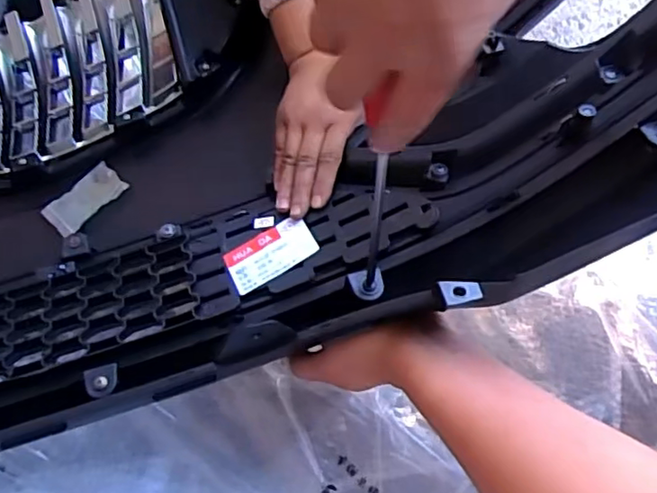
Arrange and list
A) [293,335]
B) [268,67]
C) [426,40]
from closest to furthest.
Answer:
[426,40] < [293,335] < [268,67]

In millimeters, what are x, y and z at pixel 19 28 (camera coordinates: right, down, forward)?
(-349, -246, 692)

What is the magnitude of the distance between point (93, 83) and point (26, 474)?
0.404m

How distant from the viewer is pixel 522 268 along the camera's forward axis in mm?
459

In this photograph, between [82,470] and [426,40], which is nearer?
[426,40]

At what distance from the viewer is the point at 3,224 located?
25.52 inches

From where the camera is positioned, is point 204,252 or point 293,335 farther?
point 204,252

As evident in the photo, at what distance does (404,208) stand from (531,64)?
14.2 centimetres

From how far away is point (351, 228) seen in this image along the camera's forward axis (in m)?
0.503

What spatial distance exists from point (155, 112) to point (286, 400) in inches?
12.86

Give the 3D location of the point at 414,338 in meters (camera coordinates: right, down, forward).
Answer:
(0.061, 0.066, 0.438)

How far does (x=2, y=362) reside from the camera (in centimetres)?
51.2

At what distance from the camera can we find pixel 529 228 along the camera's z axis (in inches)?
17.72

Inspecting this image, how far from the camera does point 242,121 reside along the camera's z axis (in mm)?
673

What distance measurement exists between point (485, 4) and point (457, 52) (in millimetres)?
20

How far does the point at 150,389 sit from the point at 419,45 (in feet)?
1.068

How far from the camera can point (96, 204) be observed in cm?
61.2

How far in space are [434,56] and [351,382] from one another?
0.287 m

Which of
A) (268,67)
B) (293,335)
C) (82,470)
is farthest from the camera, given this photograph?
(268,67)

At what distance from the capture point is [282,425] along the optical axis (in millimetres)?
559

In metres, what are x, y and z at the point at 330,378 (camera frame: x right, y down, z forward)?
(0.002, 0.099, 0.461)

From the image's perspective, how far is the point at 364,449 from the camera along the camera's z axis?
0.547 m

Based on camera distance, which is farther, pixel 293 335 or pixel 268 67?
pixel 268 67
